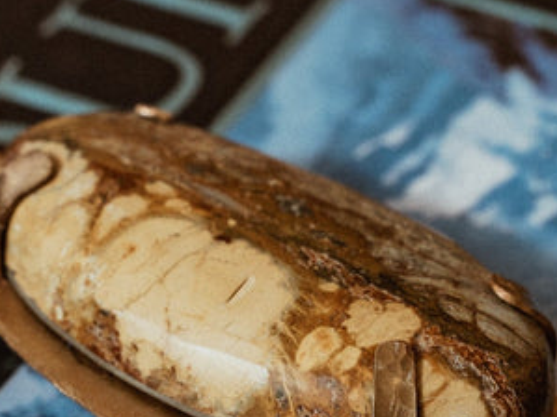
From the viewpoint of this photo, the tan and brown jasper stone is 18.9 centimetres away.
